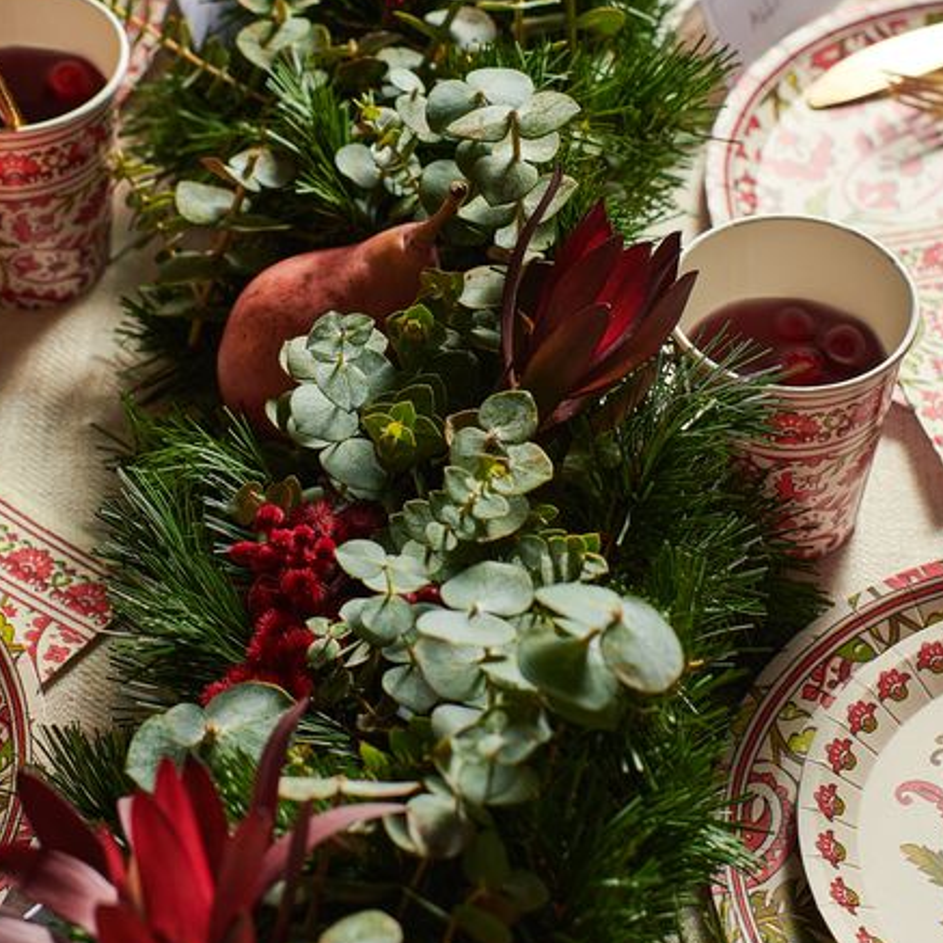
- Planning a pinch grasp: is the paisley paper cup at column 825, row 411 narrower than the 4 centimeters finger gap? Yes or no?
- no
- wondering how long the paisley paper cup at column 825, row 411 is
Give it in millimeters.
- Roughly 113 millimeters at its longest.
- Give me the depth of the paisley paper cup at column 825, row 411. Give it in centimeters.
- About 94.5 centimeters.
